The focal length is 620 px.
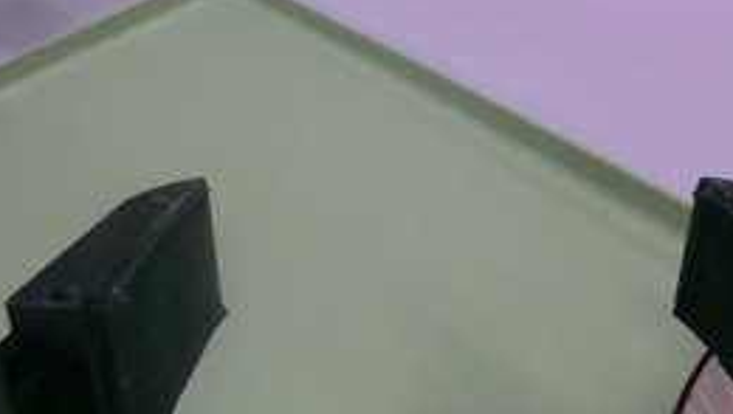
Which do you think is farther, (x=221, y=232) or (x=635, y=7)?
(x=635, y=7)

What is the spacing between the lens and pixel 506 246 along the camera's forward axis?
0.689 feet

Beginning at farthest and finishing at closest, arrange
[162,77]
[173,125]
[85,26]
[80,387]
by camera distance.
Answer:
[85,26]
[162,77]
[173,125]
[80,387]

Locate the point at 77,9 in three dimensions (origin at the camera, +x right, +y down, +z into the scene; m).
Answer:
(-0.194, -0.133, 0.437)

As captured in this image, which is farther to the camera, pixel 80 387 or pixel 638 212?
pixel 638 212

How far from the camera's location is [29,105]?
34.7cm

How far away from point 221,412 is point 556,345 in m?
0.103

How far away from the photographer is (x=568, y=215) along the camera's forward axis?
21.4 cm

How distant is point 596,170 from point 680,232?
38mm

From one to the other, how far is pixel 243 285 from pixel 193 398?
0.044 meters

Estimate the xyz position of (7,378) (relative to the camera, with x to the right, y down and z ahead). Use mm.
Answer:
(-41, 20, 73)

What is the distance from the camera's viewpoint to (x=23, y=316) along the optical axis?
7.1cm

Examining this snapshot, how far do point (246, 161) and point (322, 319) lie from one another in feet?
0.321

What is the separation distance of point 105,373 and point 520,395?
12.6 cm

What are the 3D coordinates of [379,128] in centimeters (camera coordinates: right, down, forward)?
(0.6, -3.4, 27.2)

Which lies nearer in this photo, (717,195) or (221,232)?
(717,195)

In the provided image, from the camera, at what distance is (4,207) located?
0.934ft

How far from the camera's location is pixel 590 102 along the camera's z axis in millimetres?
263

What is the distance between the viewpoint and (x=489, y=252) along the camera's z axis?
20.9 cm

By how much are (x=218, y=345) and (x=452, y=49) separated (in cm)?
19.1

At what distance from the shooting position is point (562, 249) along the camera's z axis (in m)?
0.203

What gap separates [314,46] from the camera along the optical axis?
333mm

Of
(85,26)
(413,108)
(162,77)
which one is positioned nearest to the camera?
(413,108)
